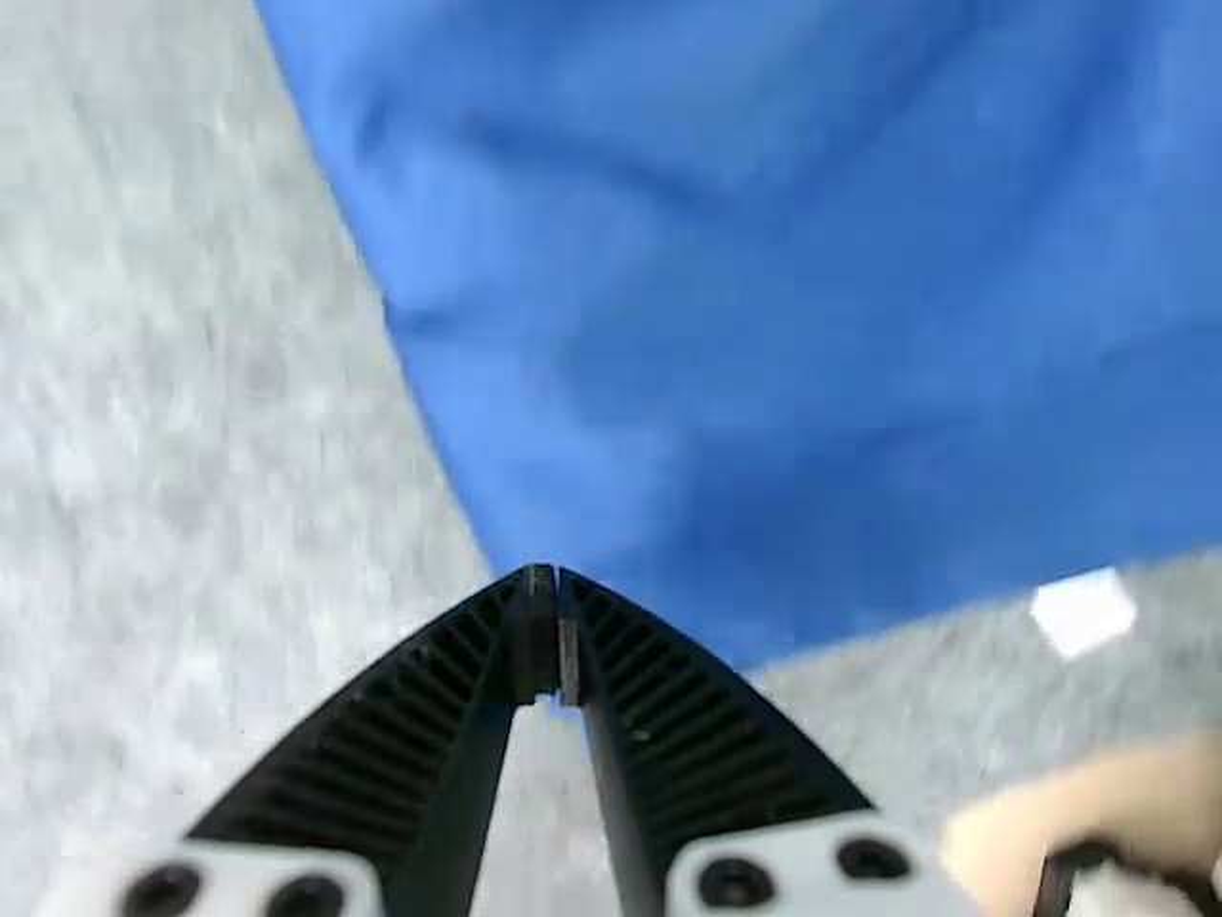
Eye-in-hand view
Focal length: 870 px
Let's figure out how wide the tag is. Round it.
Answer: 2 cm.
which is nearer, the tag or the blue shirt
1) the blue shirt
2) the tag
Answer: 1
